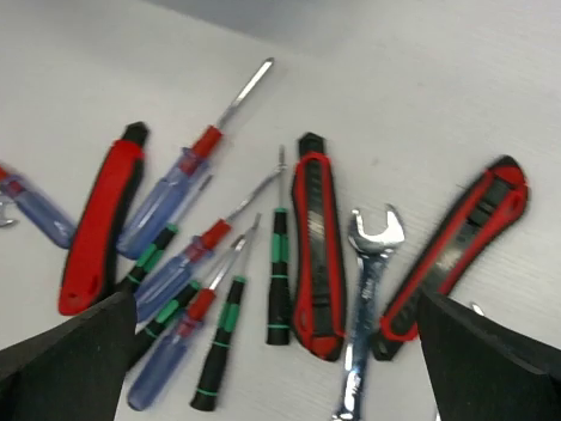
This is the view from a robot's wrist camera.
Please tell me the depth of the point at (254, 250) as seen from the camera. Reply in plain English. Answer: The z-distance from the camera to the point at (254, 250) is 348 mm.
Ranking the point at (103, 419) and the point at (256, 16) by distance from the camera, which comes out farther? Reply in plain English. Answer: From the camera's viewpoint, the farther of the point at (103, 419) and the point at (256, 16) is the point at (256, 16).
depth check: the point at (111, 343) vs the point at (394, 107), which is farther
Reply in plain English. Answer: Between the point at (111, 343) and the point at (394, 107), the object deeper in the scene is the point at (394, 107).
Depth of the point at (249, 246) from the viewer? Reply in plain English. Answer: Measured from the camera, the point at (249, 246) is 349 mm away.
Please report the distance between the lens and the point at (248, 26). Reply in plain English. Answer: The range from the camera to the point at (248, 26) is 381 mm.
